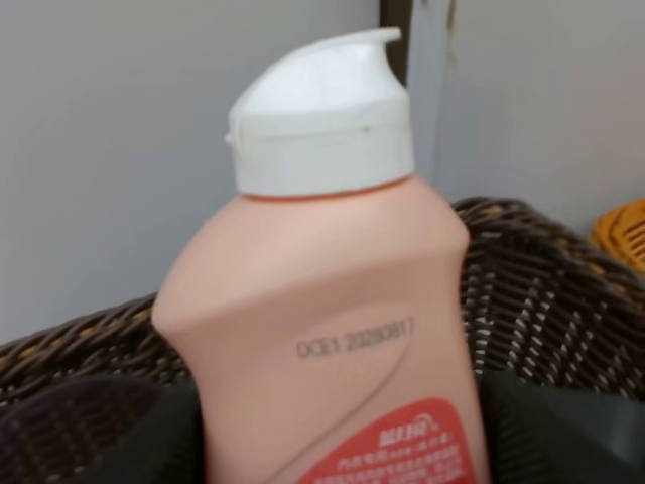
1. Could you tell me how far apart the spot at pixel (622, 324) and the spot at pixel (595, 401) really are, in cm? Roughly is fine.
Roughly 6 centimeters in a straight line.
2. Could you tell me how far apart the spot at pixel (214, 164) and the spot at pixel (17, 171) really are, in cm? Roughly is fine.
Roughly 9 centimeters in a straight line.
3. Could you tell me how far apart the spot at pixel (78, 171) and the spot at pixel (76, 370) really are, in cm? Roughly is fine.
Roughly 10 centimeters in a straight line.
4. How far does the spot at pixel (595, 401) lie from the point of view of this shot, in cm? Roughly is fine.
Around 18 centimeters.
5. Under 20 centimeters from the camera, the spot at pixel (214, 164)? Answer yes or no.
No
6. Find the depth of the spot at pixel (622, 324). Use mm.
Depth: 233 millimeters.
